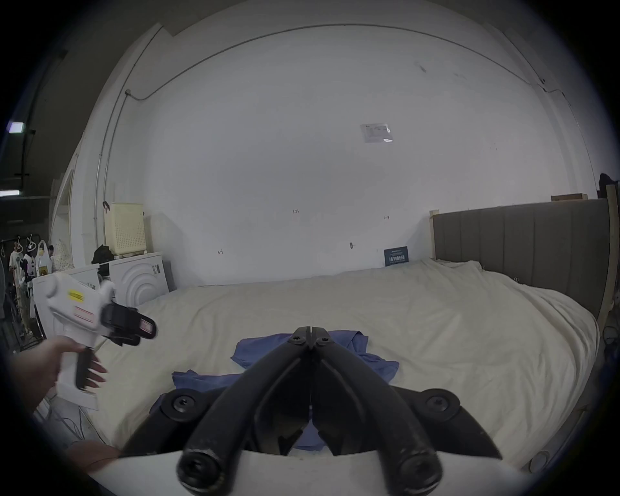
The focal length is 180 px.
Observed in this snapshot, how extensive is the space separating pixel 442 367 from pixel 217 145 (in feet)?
5.728

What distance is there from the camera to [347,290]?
2.687 feet

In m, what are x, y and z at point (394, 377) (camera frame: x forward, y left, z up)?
(0.275, -0.164, -0.249)

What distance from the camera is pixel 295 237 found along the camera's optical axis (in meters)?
1.228

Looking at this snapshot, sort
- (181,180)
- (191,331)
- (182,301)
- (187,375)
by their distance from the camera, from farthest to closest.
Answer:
(181,180)
(182,301)
(191,331)
(187,375)

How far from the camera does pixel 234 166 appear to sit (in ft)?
3.983

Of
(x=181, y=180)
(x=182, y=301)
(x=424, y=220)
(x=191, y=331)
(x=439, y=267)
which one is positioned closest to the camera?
(x=191, y=331)

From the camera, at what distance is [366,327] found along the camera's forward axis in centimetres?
47.8

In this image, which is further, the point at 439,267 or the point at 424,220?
the point at 424,220

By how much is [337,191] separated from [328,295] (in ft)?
2.311

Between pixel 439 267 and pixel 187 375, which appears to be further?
pixel 439 267

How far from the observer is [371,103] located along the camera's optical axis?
3.526 ft

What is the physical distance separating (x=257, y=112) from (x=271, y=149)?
1.263ft

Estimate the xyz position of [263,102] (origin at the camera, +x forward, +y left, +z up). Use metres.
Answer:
(1.141, 0.368, 1.167)

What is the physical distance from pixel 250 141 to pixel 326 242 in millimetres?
941

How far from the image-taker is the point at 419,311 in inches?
19.08

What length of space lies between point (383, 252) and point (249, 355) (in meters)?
1.051

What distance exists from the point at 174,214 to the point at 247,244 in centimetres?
79.5

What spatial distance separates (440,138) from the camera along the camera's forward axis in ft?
3.425

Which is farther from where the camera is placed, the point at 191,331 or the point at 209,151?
the point at 209,151

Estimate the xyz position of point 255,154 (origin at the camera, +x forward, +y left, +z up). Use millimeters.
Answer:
(1193, 399, 685)

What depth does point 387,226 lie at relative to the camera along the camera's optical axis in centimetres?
116.5

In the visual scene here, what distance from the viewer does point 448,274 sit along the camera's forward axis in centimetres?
66.7
